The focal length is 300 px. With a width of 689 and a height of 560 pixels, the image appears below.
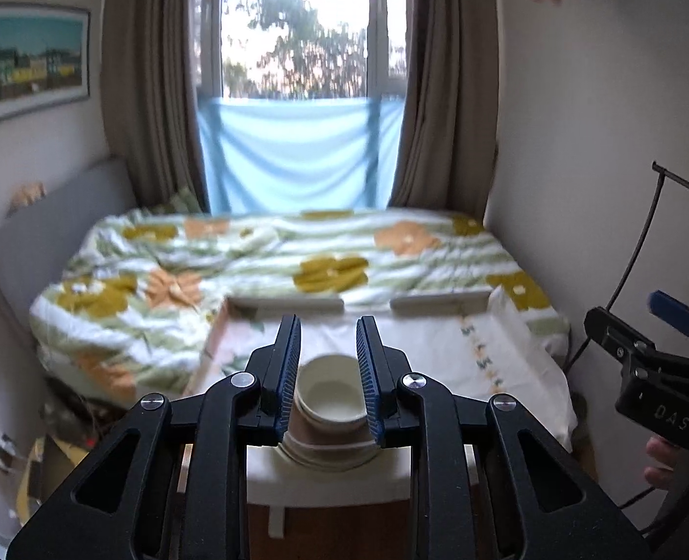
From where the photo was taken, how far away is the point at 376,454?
1.217ft

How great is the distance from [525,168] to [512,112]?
31.1 cm

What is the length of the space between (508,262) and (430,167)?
698mm

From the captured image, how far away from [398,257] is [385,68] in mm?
1110

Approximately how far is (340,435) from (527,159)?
1.41m

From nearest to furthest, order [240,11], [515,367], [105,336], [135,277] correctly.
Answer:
[515,367], [105,336], [135,277], [240,11]

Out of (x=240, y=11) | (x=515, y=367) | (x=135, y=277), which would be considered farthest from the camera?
(x=240, y=11)

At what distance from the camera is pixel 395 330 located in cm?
62.6

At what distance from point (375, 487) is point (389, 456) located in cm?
5.4

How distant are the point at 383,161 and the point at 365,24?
2.788ft

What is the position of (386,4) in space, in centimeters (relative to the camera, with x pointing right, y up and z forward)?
(26.4, 152.5, 115.0)

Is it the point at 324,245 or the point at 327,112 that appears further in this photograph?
the point at 327,112

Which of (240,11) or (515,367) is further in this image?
(240,11)

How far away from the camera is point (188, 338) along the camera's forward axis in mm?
819

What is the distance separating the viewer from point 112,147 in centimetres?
122.1

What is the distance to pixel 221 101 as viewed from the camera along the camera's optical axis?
138.3 centimetres

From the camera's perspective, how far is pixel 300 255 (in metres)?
1.21

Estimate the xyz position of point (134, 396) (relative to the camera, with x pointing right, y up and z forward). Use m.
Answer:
(-0.577, -0.347, 0.652)

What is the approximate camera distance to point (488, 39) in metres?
1.08

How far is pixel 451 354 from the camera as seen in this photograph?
56.8cm

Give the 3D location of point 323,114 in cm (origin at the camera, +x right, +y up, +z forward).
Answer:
(-10.9, 92.5, 150.8)

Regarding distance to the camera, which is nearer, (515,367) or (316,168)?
(515,367)

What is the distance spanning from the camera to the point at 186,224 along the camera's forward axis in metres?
1.33
